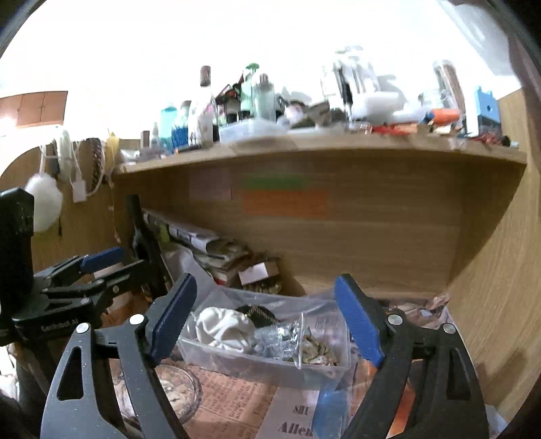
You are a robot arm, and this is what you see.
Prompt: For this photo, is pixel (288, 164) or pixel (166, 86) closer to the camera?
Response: Pixel (288, 164).

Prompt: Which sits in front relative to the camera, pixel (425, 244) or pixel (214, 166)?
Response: Pixel (425, 244).

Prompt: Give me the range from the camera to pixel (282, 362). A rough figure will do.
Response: 0.23 metres.

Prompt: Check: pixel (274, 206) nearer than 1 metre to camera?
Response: Yes.

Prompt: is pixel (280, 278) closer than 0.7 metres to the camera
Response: Yes.

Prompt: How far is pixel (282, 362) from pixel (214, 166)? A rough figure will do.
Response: 0.47 metres.

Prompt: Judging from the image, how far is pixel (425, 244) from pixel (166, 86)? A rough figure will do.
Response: 0.87 metres.

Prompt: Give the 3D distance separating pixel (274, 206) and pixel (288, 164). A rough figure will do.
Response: 0.10 metres.

